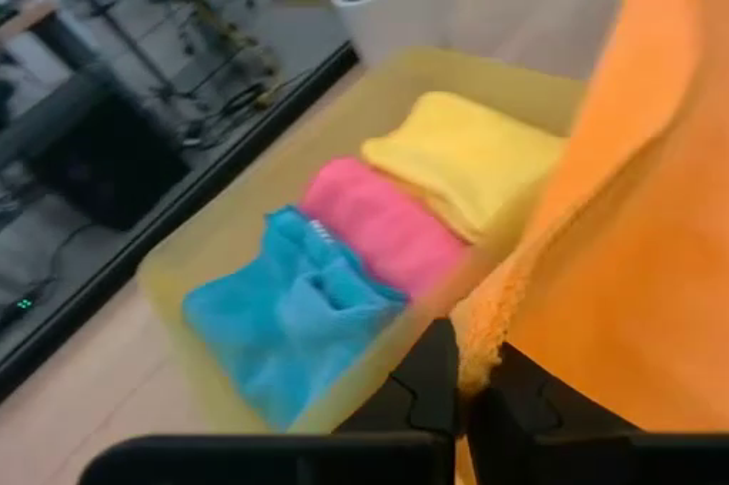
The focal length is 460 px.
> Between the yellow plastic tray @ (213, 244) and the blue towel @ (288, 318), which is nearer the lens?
The blue towel is nearer the lens.
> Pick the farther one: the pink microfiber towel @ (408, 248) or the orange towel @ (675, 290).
The pink microfiber towel sits farther back.
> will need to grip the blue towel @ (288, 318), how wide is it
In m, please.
Somewhere near 0.097 m.
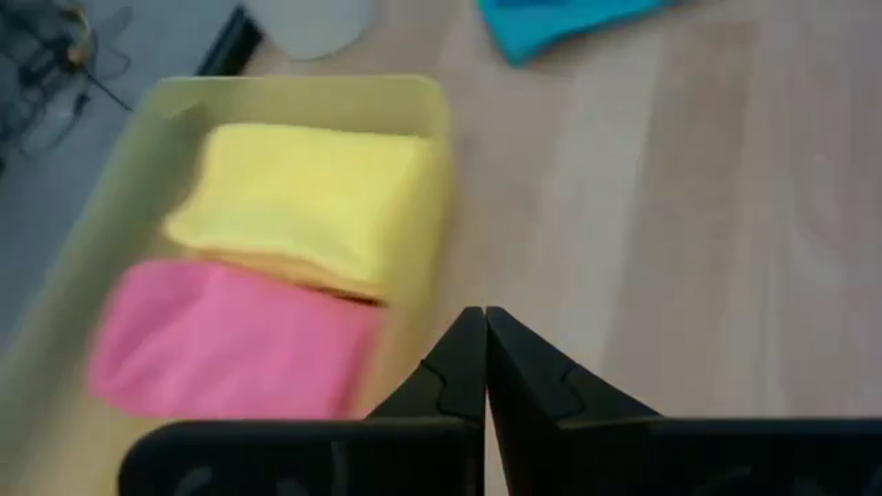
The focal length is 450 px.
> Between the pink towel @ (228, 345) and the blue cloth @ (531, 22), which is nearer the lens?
The pink towel is nearer the lens.
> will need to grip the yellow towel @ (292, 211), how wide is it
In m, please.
Somewhere near 0.084 m.
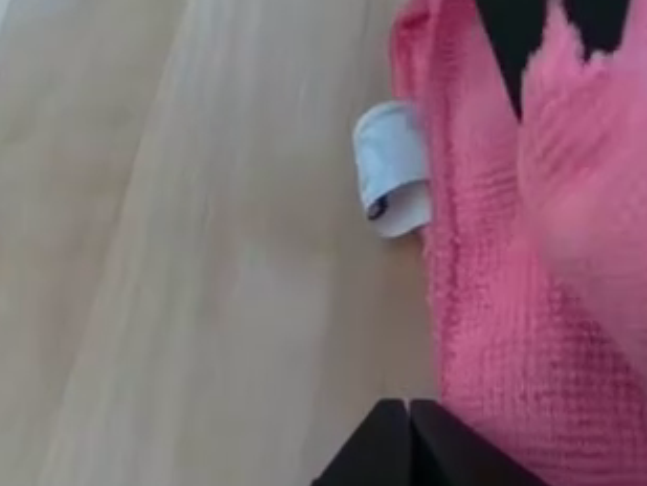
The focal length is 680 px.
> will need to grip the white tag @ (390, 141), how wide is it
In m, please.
Somewhere near 0.014 m.
